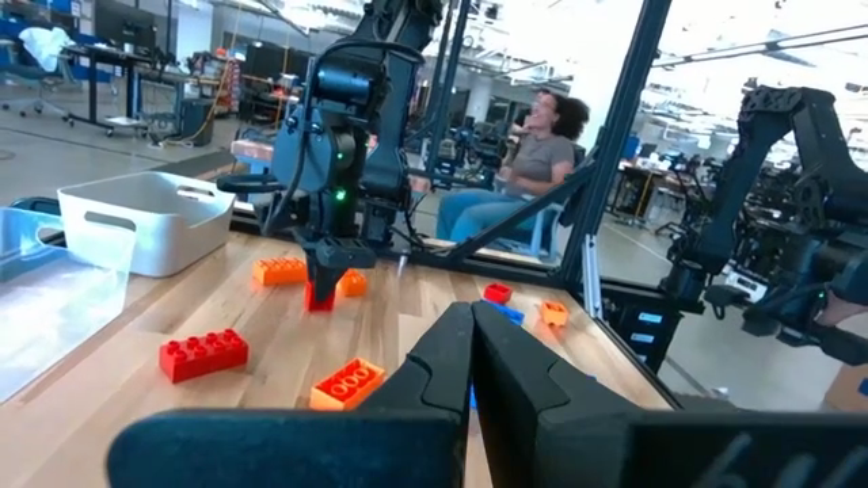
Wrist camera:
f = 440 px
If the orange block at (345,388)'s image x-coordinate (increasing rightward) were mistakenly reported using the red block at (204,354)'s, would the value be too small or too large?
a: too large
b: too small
b

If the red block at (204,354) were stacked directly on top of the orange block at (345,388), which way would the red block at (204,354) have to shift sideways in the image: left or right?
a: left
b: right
b

